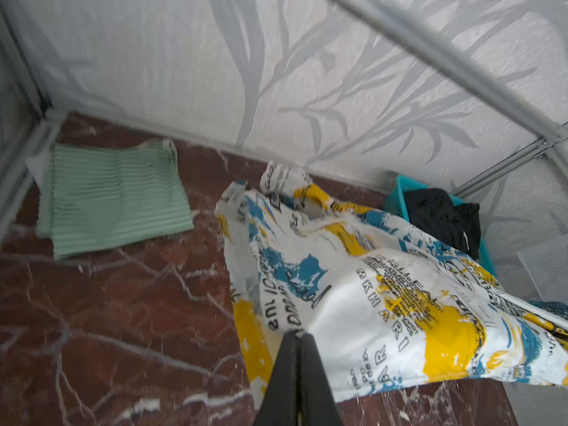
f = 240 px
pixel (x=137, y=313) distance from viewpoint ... 39.8 centimeters.
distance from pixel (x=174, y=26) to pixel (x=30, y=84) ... 28.9 centimeters.
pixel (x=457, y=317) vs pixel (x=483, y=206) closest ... Pixel (x=457, y=317).
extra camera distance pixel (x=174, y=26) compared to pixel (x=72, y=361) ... 6.9 centimeters.
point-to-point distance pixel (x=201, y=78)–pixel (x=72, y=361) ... 47.9 centimeters.
